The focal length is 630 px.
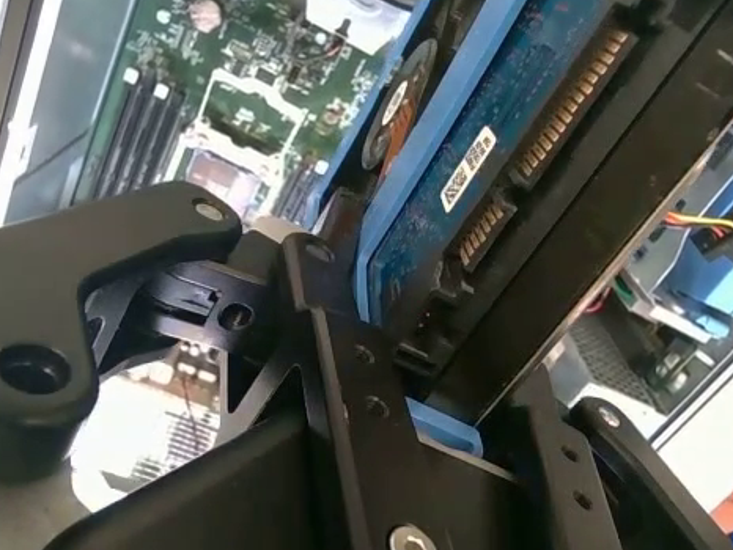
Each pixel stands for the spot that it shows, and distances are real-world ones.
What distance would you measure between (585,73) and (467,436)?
0.203 ft

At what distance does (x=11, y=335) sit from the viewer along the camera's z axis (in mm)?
69

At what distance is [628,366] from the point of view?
410 mm

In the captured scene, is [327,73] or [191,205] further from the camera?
[327,73]

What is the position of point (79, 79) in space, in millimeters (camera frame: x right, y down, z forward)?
(-165, -112, 357)

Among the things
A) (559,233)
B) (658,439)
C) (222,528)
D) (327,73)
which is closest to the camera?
(222,528)

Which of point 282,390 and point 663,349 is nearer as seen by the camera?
point 282,390

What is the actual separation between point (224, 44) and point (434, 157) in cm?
34.0

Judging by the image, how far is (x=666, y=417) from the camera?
378 mm

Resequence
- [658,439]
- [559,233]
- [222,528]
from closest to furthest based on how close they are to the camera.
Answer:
1. [222,528]
2. [559,233]
3. [658,439]

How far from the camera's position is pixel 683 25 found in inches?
3.17

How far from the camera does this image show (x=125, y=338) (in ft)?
0.34

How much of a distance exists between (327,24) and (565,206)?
0.889 feet

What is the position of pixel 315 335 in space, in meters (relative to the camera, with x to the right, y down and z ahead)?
(-0.007, 0.009, 0.092)

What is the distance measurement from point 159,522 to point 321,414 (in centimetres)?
2.4

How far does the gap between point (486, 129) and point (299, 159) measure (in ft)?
1.17

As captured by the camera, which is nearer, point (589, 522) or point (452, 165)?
point (589, 522)

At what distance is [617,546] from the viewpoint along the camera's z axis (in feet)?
0.28

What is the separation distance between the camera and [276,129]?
438 mm

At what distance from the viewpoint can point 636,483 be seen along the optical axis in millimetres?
107

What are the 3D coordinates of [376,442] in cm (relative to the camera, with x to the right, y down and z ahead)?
(0.1, 2.1, 7.8)

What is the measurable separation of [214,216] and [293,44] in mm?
336

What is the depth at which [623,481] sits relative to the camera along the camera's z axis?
10.9 centimetres
